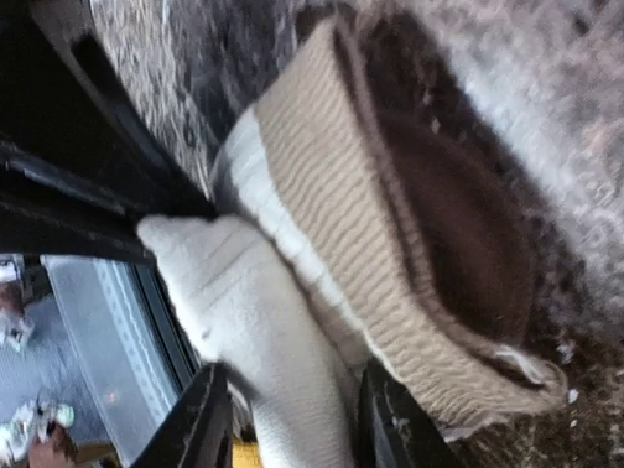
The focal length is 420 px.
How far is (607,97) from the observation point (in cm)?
4.6

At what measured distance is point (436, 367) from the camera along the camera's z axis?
0.067 meters

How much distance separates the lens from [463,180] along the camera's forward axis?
0.064m

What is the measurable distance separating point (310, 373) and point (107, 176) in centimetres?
5.4

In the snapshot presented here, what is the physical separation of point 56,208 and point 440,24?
0.253 ft

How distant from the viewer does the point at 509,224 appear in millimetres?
62

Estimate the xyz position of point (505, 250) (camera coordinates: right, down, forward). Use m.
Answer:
(0.031, 0.003, 0.063)

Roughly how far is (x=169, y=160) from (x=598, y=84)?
8.1 cm

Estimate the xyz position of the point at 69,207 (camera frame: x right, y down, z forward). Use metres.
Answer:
(-0.048, -0.005, 0.075)

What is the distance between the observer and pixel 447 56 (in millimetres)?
62

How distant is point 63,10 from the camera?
57 mm

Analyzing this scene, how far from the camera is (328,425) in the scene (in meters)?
0.078

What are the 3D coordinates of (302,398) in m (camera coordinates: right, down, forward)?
(-0.002, 0.032, 0.078)

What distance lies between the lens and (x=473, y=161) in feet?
0.210

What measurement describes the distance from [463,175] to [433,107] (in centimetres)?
1.3

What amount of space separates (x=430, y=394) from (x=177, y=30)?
0.404 feet

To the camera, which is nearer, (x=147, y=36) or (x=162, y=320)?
(x=147, y=36)

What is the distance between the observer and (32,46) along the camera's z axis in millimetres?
47

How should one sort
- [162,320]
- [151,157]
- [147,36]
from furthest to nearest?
[162,320]
[147,36]
[151,157]

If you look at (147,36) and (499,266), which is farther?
(147,36)

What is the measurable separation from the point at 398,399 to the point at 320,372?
0.020 metres

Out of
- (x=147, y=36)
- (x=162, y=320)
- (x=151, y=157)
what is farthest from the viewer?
(x=162, y=320)

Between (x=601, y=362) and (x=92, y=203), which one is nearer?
(x=601, y=362)
